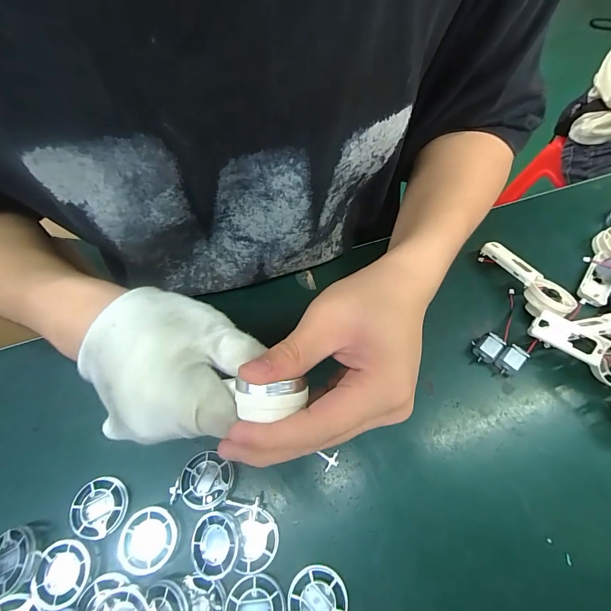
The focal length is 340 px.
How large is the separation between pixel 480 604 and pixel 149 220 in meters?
0.339

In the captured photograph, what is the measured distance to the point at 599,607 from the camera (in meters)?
0.225

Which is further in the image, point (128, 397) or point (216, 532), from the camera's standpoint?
point (216, 532)

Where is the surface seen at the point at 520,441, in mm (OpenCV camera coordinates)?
(175, 111, 279)

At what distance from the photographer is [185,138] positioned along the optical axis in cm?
18.8

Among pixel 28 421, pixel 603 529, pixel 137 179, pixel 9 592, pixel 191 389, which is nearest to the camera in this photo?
pixel 191 389

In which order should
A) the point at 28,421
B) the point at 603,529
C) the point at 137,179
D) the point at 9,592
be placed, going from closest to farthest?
the point at 137,179 < the point at 9,592 < the point at 603,529 < the point at 28,421

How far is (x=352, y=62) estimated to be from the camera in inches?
7.14

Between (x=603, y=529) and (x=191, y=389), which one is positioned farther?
(x=603, y=529)

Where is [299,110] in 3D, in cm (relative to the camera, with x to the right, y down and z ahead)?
(-0.3, -11.0, 19.3)

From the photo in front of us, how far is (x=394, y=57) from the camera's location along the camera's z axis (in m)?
0.191

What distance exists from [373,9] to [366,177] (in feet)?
0.369

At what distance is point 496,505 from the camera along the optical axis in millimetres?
258

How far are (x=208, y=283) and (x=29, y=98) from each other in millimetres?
175

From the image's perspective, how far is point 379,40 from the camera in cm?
18.0

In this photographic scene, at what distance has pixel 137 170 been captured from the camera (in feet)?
0.638

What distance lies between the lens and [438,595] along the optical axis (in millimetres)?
234

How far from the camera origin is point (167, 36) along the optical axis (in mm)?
149

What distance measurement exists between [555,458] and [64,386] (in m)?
0.412

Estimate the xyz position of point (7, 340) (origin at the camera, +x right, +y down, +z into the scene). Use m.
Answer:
(-0.608, 0.072, 0.700)

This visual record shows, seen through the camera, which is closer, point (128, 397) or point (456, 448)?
point (128, 397)

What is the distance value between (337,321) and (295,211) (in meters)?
0.111

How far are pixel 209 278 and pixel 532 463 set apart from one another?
0.307 meters
